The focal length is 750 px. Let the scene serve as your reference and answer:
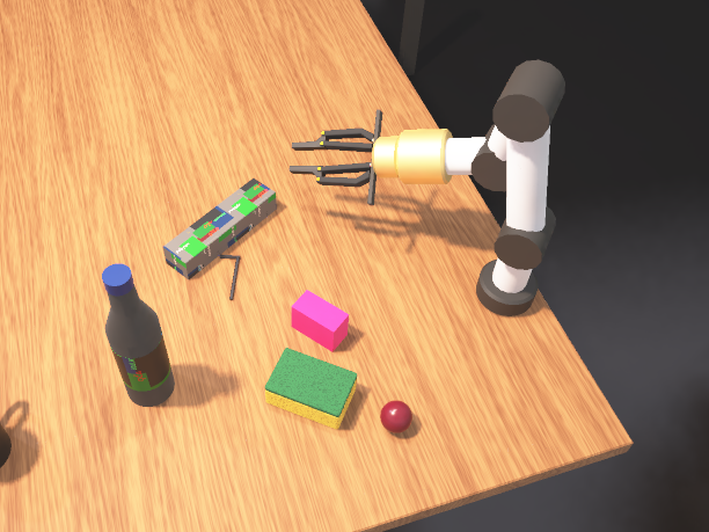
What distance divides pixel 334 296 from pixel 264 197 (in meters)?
0.189

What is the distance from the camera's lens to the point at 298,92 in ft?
4.388

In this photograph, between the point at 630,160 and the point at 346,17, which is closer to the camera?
the point at 346,17

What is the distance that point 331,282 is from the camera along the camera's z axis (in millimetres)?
1072

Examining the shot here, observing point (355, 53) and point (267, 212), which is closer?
point (267, 212)

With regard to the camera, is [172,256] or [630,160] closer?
[172,256]

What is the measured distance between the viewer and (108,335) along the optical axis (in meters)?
0.829

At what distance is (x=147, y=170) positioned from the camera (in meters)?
1.192

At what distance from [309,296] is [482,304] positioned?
24.9cm

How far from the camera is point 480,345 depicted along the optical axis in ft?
3.341

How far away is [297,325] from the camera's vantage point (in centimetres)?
100.7

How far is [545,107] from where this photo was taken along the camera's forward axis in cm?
78.7

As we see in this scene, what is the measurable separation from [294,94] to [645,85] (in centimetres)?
173.1

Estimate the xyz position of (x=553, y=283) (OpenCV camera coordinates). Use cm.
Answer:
(53.8, 4.7, 203.4)

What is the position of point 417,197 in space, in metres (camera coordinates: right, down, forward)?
(0.100, -0.109, 1.188)

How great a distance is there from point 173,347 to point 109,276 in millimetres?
241

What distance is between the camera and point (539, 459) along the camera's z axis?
919mm

